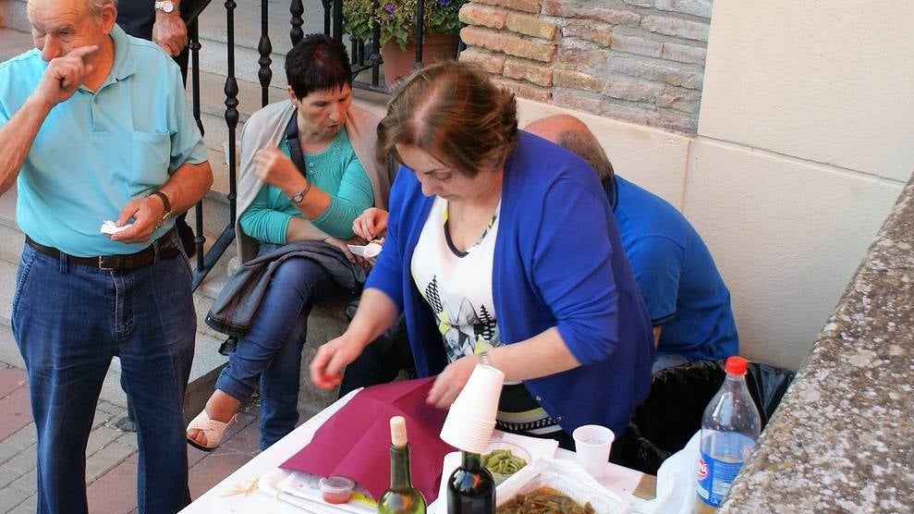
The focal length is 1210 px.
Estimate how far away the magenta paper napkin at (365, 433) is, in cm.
262.7
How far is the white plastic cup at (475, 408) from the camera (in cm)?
217.2
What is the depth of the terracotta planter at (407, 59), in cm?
530.1
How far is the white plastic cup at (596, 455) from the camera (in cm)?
260.0
